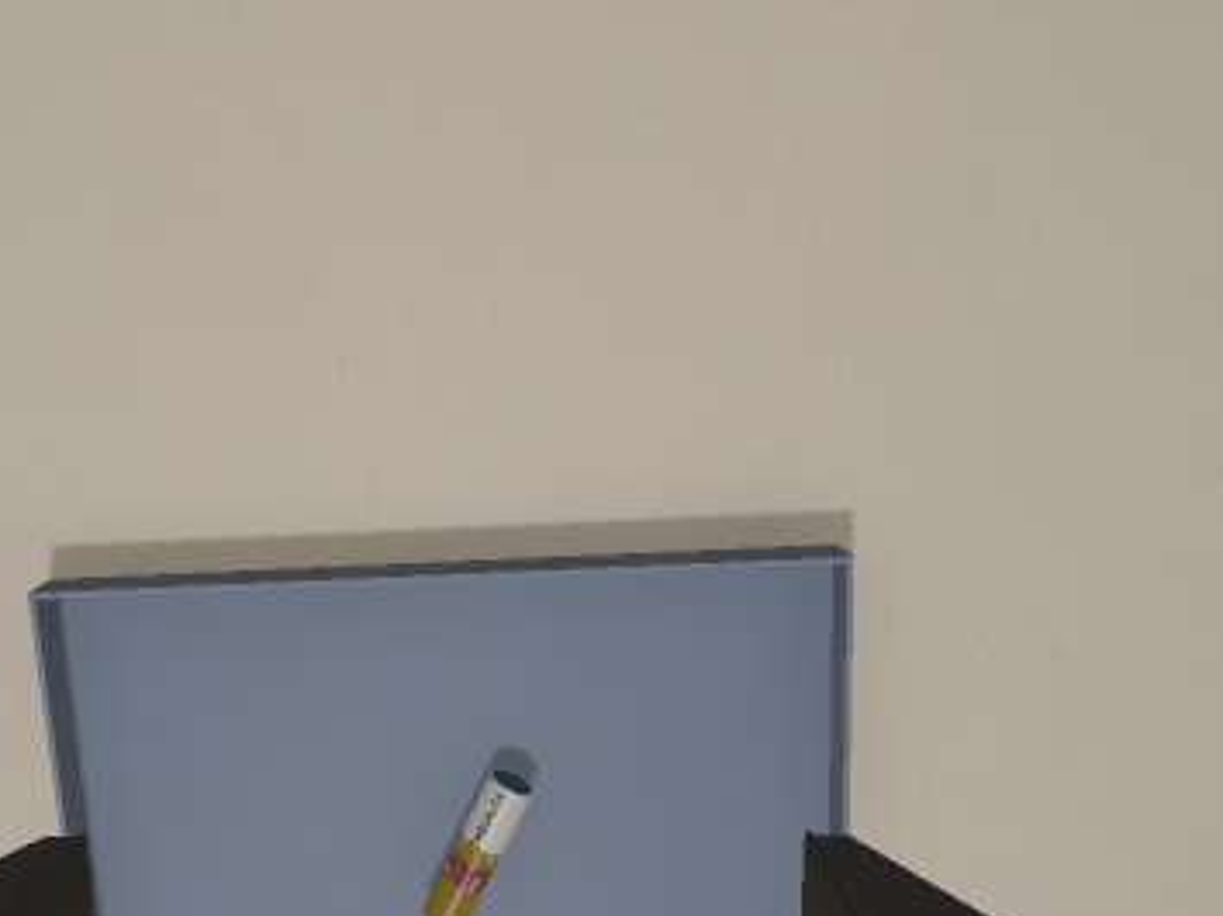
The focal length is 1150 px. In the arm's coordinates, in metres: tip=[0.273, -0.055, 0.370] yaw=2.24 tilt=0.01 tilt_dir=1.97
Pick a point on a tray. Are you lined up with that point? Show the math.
Tray: pixel (333, 831)
Spot straight below the gripper: (492, 476)
Error right in the picture ≈ -0.066 m
Error up in the picture ≈ -0.143 m
Picture right, in the arm's axes = (cos(yaw), sin(yaw)) = (cos(2.24), sin(2.24)) = (-0.620, 0.784)
Picture up, in the arm's axes = (-sin(yaw), cos(yaw)) = (-0.784, -0.620)
Move = error right * picture right + error up * picture up = -0.066 * (-0.620, 0.784) + (-0.143) * (-0.784, -0.620) = (0.153, 0.037) m
Target = tip + move = (0.273, -0.055) + (0.153, 0.037) = (0.426, -0.018) m
Length of the move = sqrt(0.153^2 + 0.037^2) = 0.157 m
Lined up (within 0.02 m)? 0.157 >= 0.02, so no
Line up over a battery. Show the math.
Battery: pixel (478, 852)
Spot straight below the gripper: (492, 476)
Error right in the picture ≈ -0.007 m
Error up in the picture ≈ -0.143 m
Picture right, in the arm's axes = (cos(yaw), sin(yaw)) = (cos(2.24), sin(2.24)) = (-0.620, 0.784)
Picture up, in the arm's axes = (-sin(yaw), cos(yaw)) = (-0.784, -0.620)
Move = error right * picture right + error up * picture up = -0.007 * (-0.620, 0.784) + (-0.143) * (-0.784, -0.620) = (0.116, 0.083) m
Target = tip + move = (0.273, -0.055) + (0.116, 0.083) = (0.389, 0.028) m
Length of the move = sqrt(0.116^2 + 0.083^2) = 0.143 m
Lined up already (within 0.02 m)? 0.143 >= 0.02, so no
